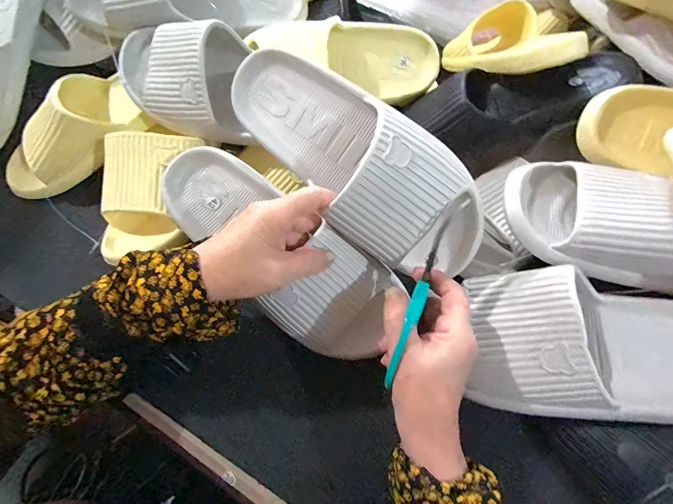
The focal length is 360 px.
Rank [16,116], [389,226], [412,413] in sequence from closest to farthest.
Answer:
[412,413], [389,226], [16,116]

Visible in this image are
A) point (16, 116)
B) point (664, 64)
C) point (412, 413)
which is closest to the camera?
point (412, 413)

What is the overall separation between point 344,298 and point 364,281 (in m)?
0.02

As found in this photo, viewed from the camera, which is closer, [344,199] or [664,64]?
[344,199]

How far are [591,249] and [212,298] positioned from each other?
0.30 m

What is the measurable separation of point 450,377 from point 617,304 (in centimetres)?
18.6

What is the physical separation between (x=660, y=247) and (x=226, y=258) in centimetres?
32.7

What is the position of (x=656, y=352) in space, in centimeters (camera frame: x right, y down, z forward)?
(26.9, 8.4, 30.2)

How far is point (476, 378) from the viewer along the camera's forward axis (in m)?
0.32

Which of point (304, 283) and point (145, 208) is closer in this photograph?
point (304, 283)

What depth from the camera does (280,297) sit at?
0.31 m

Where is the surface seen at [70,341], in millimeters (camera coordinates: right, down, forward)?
(-202, 68, 273)

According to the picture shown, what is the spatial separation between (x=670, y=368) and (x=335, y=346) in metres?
0.28

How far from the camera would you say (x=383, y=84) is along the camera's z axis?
443 millimetres

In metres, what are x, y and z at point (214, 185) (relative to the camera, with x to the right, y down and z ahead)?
(-0.120, -0.066, 0.353)

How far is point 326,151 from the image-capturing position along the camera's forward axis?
0.32m

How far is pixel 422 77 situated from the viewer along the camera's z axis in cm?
44.3

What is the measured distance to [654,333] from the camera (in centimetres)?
30.4

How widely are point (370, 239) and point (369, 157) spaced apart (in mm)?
67

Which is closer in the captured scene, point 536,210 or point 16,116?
point 536,210

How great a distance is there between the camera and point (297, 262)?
0.27 m

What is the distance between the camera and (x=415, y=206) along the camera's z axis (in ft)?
0.93

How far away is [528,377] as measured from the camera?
0.29 m
